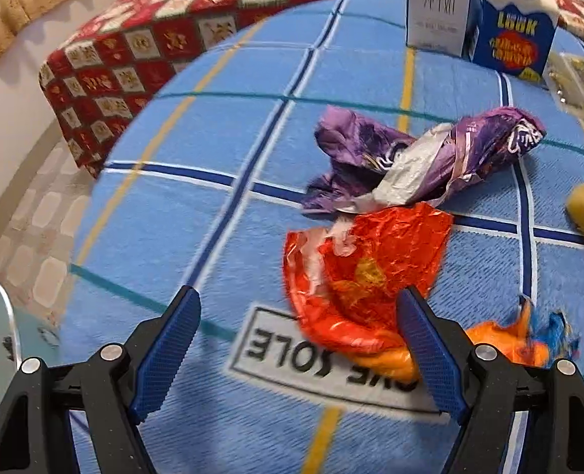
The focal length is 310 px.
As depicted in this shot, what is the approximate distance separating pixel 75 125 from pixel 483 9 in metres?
1.090

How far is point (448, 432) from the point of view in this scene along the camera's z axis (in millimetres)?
94

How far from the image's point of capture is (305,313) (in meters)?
0.117

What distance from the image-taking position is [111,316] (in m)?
0.134

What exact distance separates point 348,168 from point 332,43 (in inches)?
6.60

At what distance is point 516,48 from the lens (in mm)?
170

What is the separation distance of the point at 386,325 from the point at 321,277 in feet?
0.102

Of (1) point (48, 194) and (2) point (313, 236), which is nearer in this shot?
(2) point (313, 236)

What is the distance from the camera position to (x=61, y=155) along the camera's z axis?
127.8 cm

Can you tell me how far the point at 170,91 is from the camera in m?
0.230

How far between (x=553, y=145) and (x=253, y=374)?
227 mm

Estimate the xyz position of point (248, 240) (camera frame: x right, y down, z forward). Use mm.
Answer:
(-21, 2, 150)

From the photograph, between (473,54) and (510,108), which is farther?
(473,54)

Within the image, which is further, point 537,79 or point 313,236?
point 537,79

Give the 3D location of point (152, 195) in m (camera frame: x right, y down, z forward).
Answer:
(-0.083, -0.023, 0.170)

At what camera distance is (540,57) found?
16.5 cm

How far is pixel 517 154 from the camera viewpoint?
124 mm
